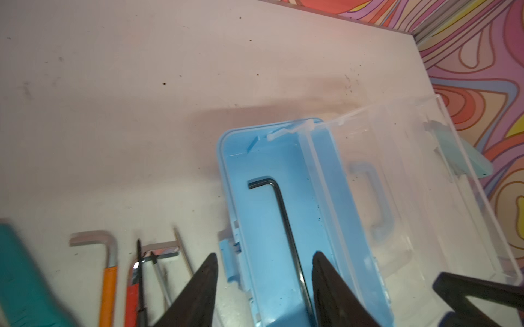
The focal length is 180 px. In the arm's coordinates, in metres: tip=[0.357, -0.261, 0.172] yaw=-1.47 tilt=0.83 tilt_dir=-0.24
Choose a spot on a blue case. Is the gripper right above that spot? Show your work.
Blue case: at (255, 169)
Where the gripper would land: (221, 241)
Offset right in the image ~ 0.046 m
Offset up in the image ~ 0.091 m
Image right, in the arm's axes = (cos(yaw), sin(yaw)) = (cos(-1.47), sin(-1.47)) = (0.101, -0.995)
Image up, in the arm's axes = (-sin(yaw), cos(yaw)) = (0.995, 0.101)
Move = offset right * image right + offset up * image up = 0.046 * (0.101, -0.995) + 0.091 * (0.995, 0.101) = (0.095, -0.037) m
New position = tip + move = (0.357, -0.261) + (0.095, -0.037) = (0.452, -0.298) m
Length of the move = sqrt(0.095**2 + (-0.037)**2) = 0.102 m
Lined up (within 0.02 m)? 0.102 >= 0.02, so no
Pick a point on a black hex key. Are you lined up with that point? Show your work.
Black hex key: at (283, 215)
Where the gripper would land: (221, 241)
Offset right in the image ~ 0.088 m
Offset up in the image ~ 0.029 m
Image right, in the arm's axes = (cos(yaw), sin(yaw)) = (cos(-1.47), sin(-1.47)) = (0.101, -0.995)
Image up, in the arm's axes = (-sin(yaw), cos(yaw)) = (0.995, 0.101)
Move = offset right * image right + offset up * image up = 0.088 * (0.101, -0.995) + 0.029 * (0.995, 0.101) = (0.038, -0.085) m
New position = tip + move = (0.357, -0.261) + (0.038, -0.085) = (0.395, -0.346) m
Length of the move = sqrt(0.038**2 + (-0.085)**2) = 0.093 m
Lined up (within 0.02 m)? 0.093 >= 0.02, so no
